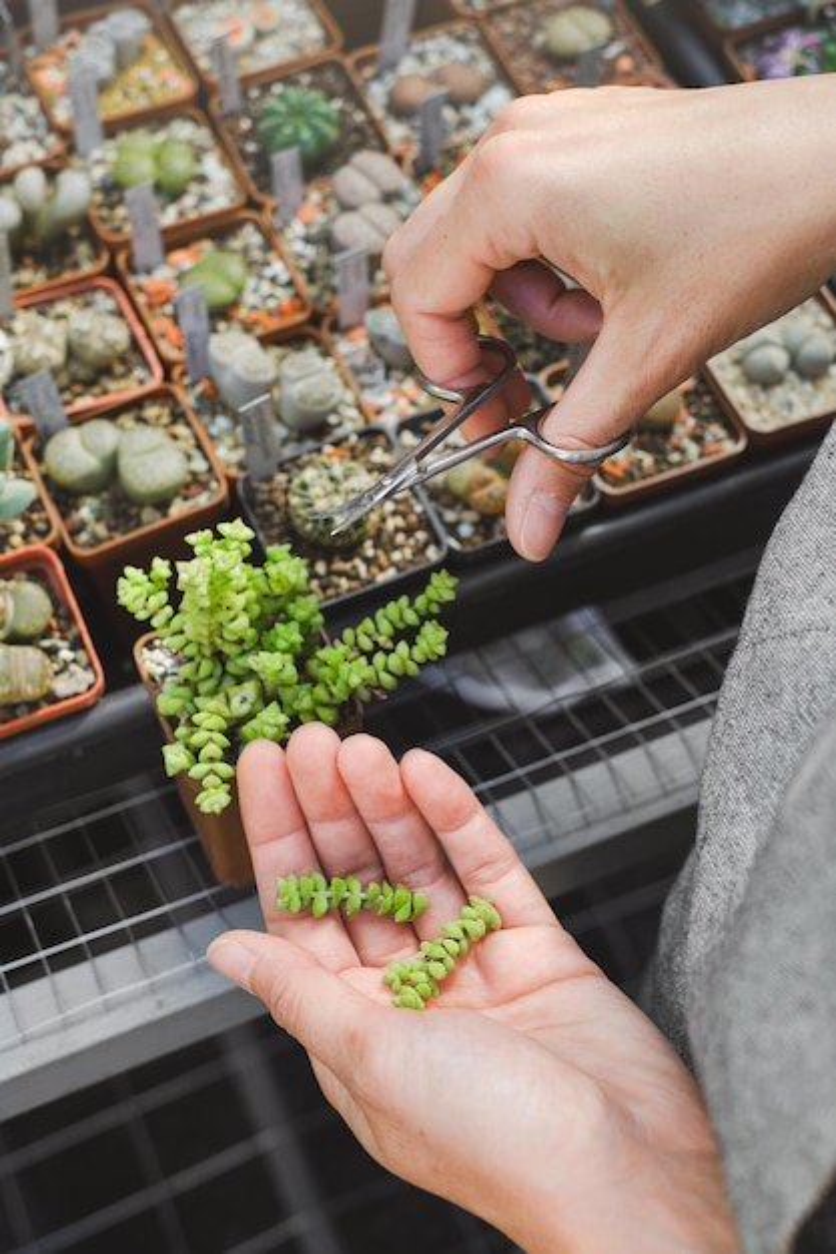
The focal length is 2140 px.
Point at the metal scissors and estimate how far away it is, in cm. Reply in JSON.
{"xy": [456, 455], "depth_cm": 60.0}
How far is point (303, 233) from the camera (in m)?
0.823
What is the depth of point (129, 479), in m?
0.716
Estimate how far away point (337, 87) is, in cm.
86.5
